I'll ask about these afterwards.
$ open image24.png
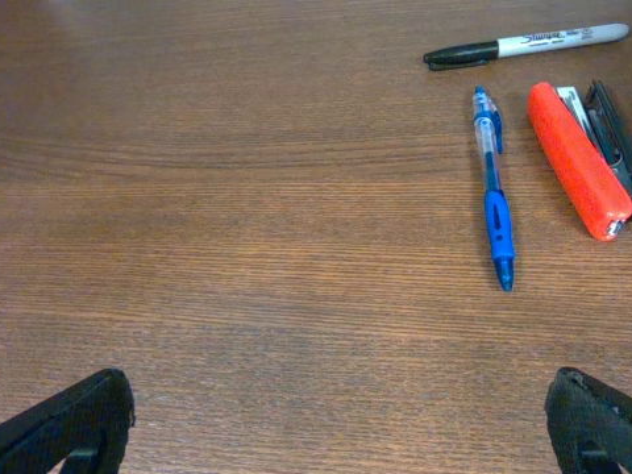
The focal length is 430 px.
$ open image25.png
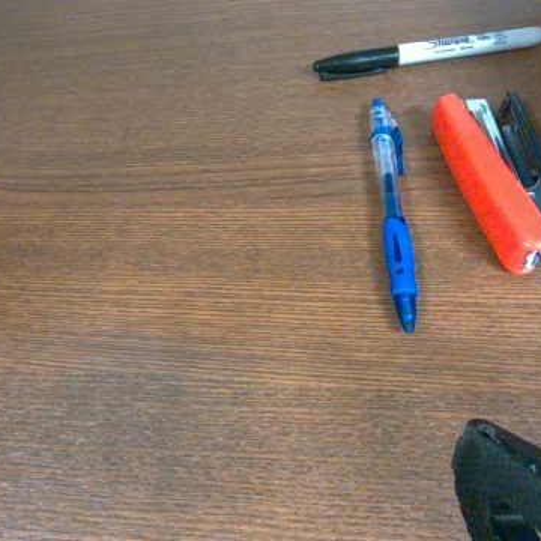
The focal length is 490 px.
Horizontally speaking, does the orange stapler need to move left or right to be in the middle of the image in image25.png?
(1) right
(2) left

2

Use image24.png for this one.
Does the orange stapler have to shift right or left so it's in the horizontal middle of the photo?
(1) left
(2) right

1

